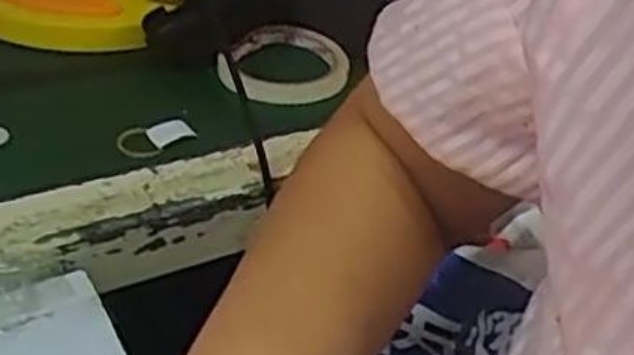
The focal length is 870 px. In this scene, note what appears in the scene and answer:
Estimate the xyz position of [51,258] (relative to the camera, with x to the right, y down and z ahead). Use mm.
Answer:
(-137, 42, 455)

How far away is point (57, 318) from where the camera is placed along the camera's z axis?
0.433m

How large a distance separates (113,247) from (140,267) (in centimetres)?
2.5

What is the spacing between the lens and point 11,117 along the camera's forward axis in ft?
1.844

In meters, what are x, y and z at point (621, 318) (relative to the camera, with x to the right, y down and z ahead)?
(0.080, 0.037, 0.225)

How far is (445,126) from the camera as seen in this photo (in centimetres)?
32.6

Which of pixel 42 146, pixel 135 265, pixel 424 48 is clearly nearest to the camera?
pixel 424 48

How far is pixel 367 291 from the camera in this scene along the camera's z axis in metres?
0.342

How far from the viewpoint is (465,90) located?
31.4cm

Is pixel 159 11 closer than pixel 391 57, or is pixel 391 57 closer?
pixel 391 57

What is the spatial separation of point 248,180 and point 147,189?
0.190ft

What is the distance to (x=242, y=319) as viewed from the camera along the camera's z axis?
12.57 inches

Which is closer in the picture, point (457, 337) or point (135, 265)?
point (135, 265)

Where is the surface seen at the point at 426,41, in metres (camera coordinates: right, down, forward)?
(0.042, -0.052, 0.329)

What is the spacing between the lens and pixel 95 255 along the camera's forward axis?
18.71 inches

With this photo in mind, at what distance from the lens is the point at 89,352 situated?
1.366ft

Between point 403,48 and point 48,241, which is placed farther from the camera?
point 48,241

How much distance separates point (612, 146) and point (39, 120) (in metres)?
0.427

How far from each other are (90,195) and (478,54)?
267 millimetres

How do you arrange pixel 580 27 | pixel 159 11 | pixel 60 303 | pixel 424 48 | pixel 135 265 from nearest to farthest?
pixel 580 27
pixel 424 48
pixel 60 303
pixel 135 265
pixel 159 11

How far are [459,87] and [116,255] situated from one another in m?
0.245

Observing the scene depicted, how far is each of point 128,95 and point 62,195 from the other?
139 mm

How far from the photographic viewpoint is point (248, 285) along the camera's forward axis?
0.335m
